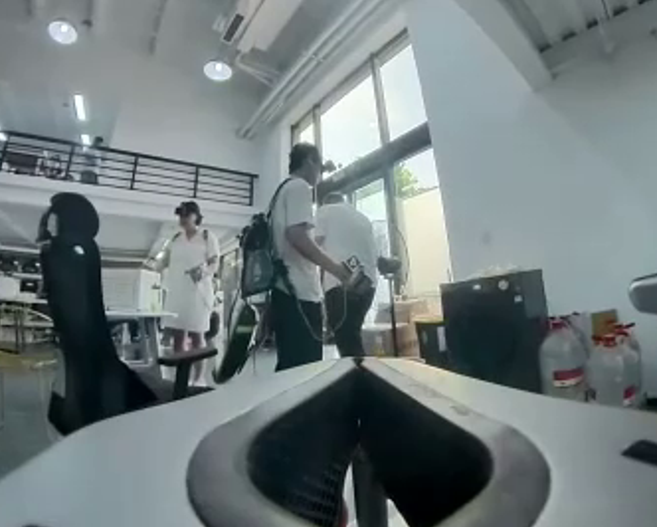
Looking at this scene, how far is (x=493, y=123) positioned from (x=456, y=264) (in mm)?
1450

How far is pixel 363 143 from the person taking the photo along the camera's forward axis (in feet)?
14.79

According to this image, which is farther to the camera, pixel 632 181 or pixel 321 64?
pixel 321 64

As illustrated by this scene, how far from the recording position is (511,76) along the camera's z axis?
2.19 m

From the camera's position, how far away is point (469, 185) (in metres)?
2.69

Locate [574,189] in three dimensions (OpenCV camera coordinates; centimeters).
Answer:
(197.8, -53.6, 190.2)

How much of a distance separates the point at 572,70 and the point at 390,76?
9.336 ft

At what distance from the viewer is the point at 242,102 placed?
6546mm

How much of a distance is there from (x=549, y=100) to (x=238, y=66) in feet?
17.98

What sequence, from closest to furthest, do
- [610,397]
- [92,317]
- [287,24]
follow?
[92,317]
[610,397]
[287,24]

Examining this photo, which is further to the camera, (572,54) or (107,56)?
(107,56)

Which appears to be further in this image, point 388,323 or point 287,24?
point 287,24

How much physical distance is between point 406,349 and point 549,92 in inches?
110.46

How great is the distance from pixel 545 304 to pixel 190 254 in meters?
2.83

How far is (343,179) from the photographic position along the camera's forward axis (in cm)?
480.6

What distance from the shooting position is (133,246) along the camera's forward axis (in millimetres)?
6989

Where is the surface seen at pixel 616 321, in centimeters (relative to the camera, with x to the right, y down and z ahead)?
(211.8, 53.1, 169.0)

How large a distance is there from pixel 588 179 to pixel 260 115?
20.156 ft

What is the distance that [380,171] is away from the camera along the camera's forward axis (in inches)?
162.60

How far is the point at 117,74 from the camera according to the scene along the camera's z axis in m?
4.92

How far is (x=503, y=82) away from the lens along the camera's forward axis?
7.404ft

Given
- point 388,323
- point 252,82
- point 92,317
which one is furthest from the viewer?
point 252,82

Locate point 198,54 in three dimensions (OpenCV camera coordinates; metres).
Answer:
(-2.972, -4.453, 5.383)
